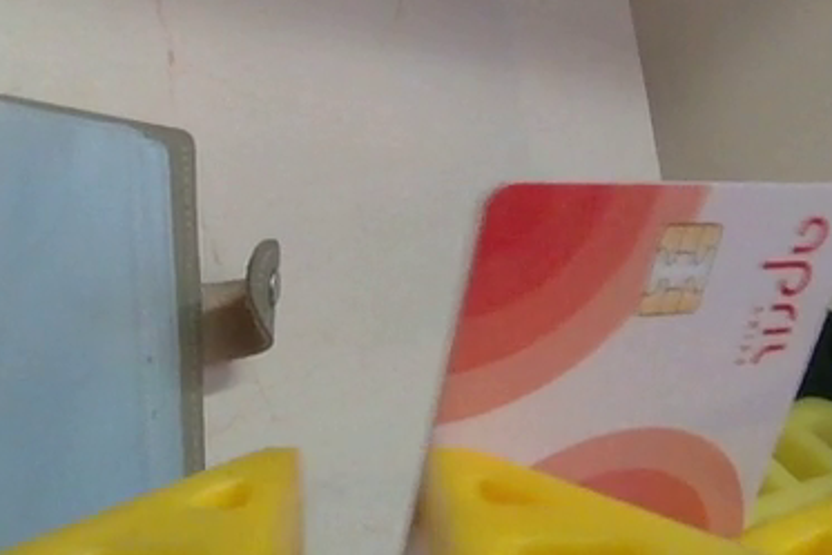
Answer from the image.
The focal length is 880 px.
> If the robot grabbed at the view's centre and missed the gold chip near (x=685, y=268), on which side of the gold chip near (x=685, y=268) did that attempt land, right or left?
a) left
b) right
a) left
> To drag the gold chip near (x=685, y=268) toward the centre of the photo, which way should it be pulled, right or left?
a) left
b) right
a) left
